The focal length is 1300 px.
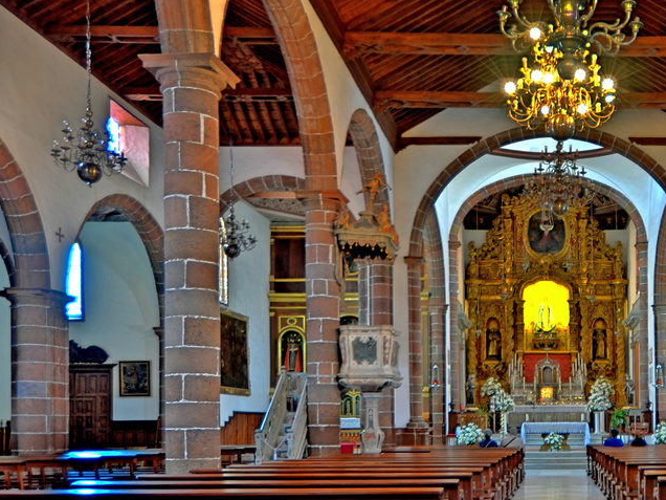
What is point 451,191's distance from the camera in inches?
1127

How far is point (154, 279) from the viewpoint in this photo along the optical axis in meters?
24.6

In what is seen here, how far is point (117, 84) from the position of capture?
62.9ft

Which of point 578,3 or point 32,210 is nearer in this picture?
point 578,3

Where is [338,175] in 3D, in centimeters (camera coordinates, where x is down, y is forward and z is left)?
(-92, 1629, -8)

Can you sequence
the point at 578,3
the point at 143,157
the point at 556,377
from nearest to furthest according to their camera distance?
the point at 578,3, the point at 143,157, the point at 556,377

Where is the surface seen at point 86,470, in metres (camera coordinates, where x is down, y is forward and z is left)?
(2.83, 17.74, 3.13)

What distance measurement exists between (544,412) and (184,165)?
18945 millimetres

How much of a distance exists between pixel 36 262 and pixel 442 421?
13436 mm

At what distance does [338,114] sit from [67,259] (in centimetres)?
398

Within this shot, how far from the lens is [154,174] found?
68.3 ft

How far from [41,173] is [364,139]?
5.63 meters

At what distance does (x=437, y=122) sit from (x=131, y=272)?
6363mm

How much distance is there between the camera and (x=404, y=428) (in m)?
24.8

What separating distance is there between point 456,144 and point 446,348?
7059 millimetres

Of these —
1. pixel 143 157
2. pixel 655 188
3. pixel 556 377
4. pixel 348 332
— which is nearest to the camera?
pixel 348 332

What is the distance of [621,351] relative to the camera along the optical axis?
1307 inches

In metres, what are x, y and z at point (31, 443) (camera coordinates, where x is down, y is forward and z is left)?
(2.36, 16.89, 3.63)

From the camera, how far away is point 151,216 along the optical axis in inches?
811

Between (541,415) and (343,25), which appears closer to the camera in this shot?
(343,25)

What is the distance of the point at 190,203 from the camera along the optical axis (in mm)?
10757

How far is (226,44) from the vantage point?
18.3 m

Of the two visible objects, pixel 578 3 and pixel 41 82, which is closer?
pixel 578 3
